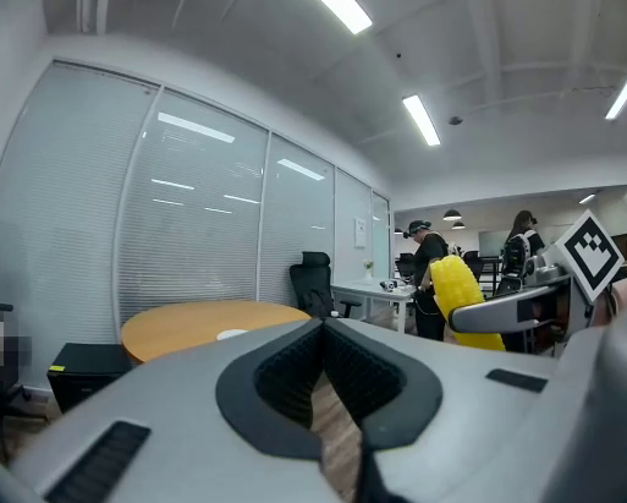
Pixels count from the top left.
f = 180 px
(1) what is distance between the table near (x=196, y=323) and the spot at (x=201, y=151)
Use metres. Answer in a sentence.
Solution: They're about 1.24 m apart.
(2) what is distance of the table near (x=196, y=323) to the camera
Use metres. Tell me briefly.
Solution: Looks like 0.86 m.
(3) Where along the depth axis is the spot at (x=328, y=306), counting from the camera? Use metres. Tell me briefly.
Solution: Around 1.70 m.
